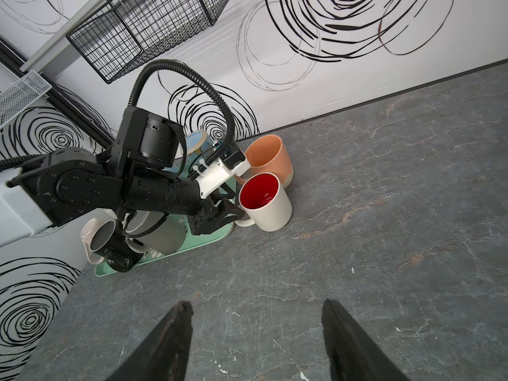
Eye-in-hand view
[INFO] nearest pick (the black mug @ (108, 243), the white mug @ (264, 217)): the white mug
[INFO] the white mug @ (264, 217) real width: 10.2 cm
